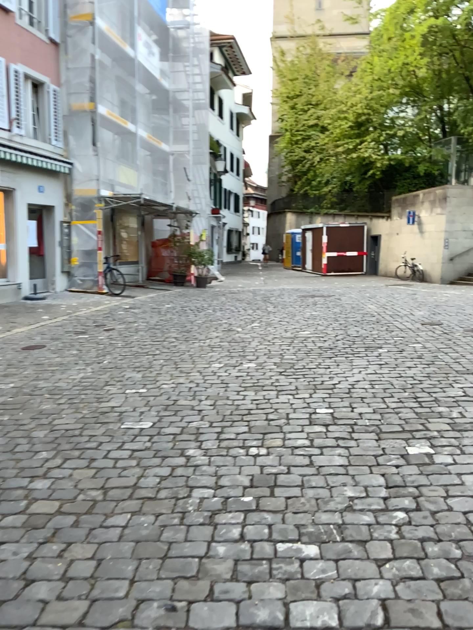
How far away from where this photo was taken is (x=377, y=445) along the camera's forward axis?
10.7ft

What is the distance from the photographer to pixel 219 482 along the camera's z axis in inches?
113

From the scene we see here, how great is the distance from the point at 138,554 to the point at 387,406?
236 cm

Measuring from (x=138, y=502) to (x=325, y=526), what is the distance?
0.97 meters

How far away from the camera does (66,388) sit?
4.82 meters

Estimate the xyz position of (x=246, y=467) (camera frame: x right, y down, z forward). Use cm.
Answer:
(5, 90, 304)

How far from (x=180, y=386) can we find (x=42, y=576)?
2714 millimetres

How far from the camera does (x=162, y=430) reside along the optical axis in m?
3.70

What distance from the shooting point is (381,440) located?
3332 mm

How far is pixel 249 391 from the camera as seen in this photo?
459 centimetres

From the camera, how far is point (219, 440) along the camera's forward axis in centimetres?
347

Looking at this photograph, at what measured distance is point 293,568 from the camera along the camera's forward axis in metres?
2.10

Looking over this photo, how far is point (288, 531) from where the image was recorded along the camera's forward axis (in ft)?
7.75

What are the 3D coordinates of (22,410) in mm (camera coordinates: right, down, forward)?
(-1752, 797, 4246)

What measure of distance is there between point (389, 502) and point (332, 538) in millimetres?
441

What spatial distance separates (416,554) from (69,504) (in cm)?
171

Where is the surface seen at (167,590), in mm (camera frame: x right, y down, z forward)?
(-269, 1067, 2004)
